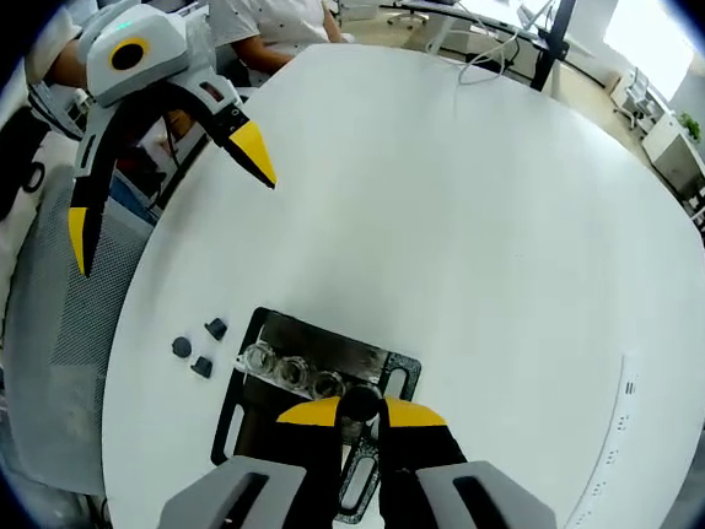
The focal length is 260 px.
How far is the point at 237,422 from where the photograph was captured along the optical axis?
170 millimetres

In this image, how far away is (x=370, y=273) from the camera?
0.698 ft

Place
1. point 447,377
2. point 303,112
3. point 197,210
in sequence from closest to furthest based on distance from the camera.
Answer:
point 447,377 → point 197,210 → point 303,112

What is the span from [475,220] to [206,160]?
32.2cm

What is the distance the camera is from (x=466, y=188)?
0.238m

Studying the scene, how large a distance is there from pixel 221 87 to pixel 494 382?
0.309 metres

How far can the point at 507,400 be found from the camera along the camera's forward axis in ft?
0.545

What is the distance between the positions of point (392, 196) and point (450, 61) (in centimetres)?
35.8

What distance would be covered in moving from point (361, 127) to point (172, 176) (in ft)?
4.589

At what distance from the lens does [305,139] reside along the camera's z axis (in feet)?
0.900

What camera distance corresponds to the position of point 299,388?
136 mm

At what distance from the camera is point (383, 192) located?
9.46 inches

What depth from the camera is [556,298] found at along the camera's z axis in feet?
0.631

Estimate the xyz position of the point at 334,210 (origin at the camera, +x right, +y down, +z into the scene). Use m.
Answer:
(-0.016, -0.050, 0.236)

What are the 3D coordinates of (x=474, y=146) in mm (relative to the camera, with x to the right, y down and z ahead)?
(143, -140, 260)

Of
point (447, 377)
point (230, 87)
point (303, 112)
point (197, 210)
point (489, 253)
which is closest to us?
point (230, 87)

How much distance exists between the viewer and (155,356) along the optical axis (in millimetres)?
195

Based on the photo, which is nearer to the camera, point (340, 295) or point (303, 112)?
point (340, 295)

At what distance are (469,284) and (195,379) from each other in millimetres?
256

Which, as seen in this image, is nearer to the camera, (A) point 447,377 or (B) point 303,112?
(A) point 447,377

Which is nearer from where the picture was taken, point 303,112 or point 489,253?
point 489,253

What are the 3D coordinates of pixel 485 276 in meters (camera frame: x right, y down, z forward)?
(0.115, 0.010, 0.205)

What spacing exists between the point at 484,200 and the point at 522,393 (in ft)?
0.608
